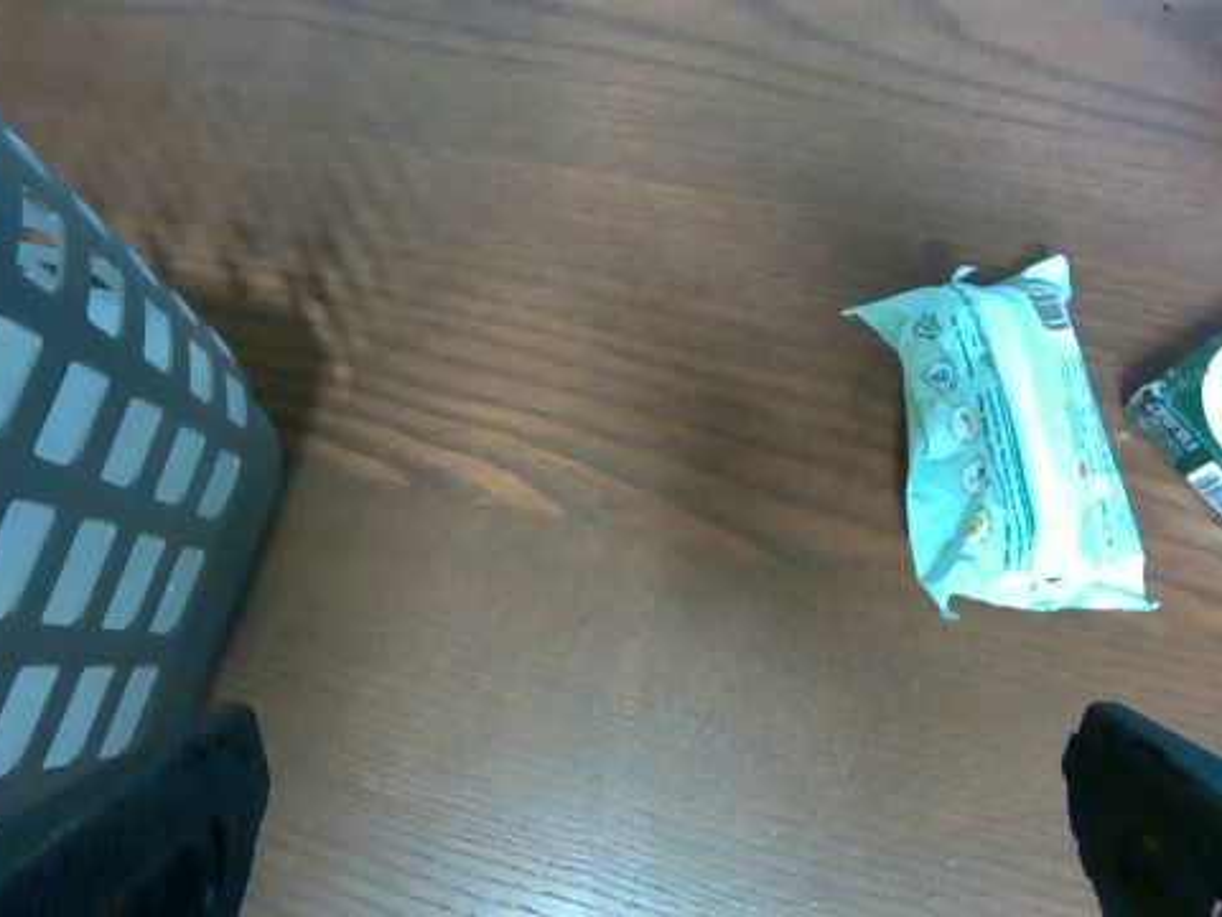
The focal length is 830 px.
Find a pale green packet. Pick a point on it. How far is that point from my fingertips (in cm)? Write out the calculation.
Where the fingertips would meet: pixel (653, 753), depth ≈ 9.5 cm
Pale green packet: pixel (1024, 538), depth ≈ 24.7 cm
Forward = object depth - fingertip depth = 24.7 - 9.5 = 15.2 cm
Right of the fingertips ≈ 11.0 cm
Down from the fingertips ≈ -1.0 cm
Distance = sqrt(forward^2 + right^2 + down^2) = sqrt(15.2^2 + 11.0^2 + (-1.0)^2) = 18.8 cm
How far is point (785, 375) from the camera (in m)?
0.307
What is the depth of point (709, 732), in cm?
27.4
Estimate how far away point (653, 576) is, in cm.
29.0
